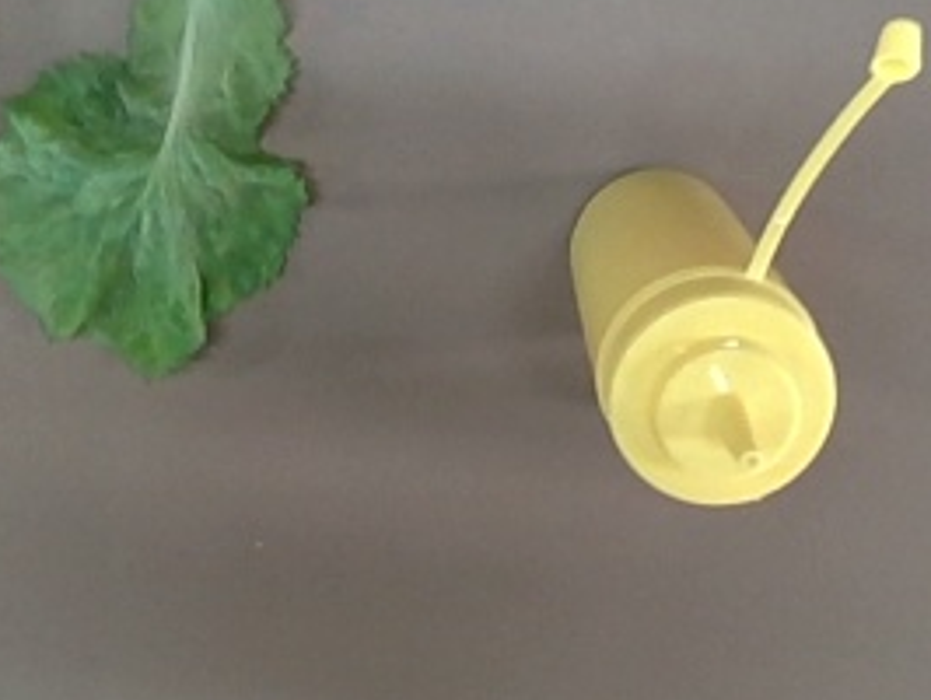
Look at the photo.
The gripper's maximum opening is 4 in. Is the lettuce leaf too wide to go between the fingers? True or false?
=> true
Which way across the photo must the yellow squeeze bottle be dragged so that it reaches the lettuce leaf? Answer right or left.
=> left
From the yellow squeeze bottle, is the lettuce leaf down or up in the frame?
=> up
